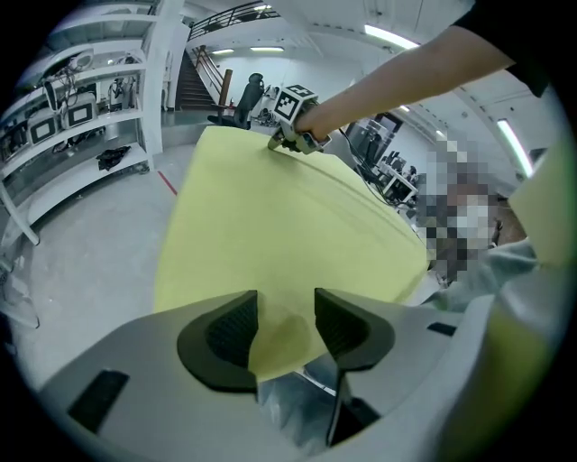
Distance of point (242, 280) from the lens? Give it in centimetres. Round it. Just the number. 11
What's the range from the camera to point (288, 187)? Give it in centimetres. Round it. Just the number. 20
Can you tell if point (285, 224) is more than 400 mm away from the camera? No.
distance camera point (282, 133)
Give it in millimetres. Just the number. 311
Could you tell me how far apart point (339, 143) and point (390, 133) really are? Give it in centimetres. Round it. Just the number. 551
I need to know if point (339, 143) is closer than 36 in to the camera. No.
